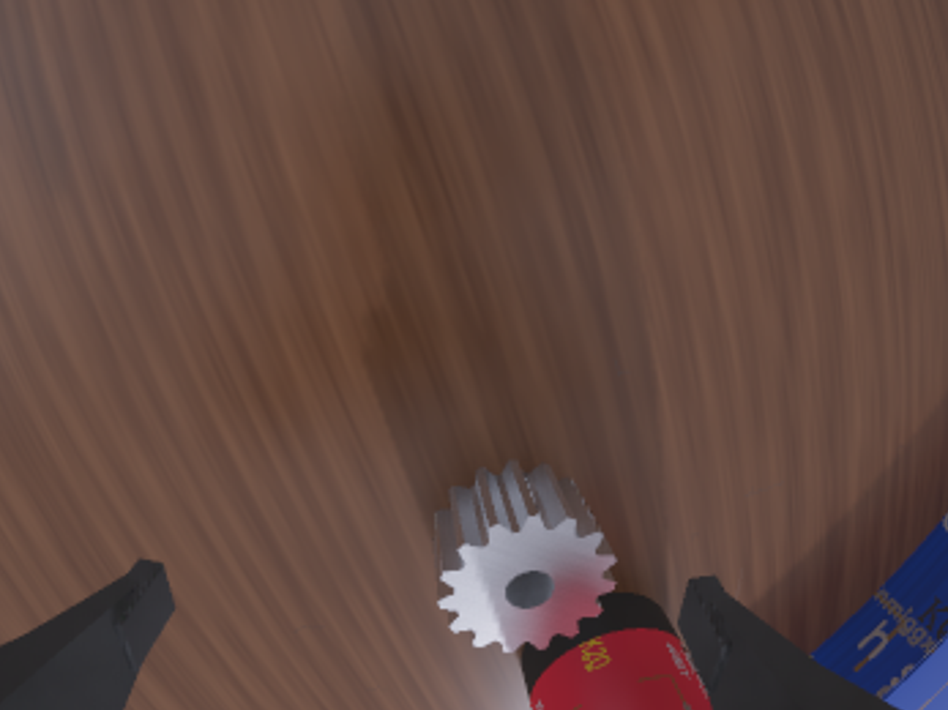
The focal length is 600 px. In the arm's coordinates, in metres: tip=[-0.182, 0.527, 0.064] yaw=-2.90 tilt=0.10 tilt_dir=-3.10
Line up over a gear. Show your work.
Gear: at (514, 552)
Going straight down, the gripper lands at: (413, 492)
Offset right in the image ≈ 0.019 m
Offset up in the image ≈ -0.002 m
Image right, in the arm's axes = (cos(yaw), sin(yaw)) = (cos(-2.90), sin(-2.90)) = (-0.971, -0.239)
Image up, in the arm's axes = (-sin(yaw), cos(yaw)) = (0.239, -0.971)
Move = offset right · image right + offset up · image up = 0.019 · (-0.971, -0.239) + (-0.002) · (0.239, -0.971) = (-0.019, -0.003) m
New position = tip + move = (-0.182, 0.527) + (-0.019, -0.003) = (-0.201, 0.524) m
Length of the move = √((-0.019)² + (-0.003)²) = 0.019 m
Lined up before the move (within 0.02 m)? 0.019 < 0.02, so yes
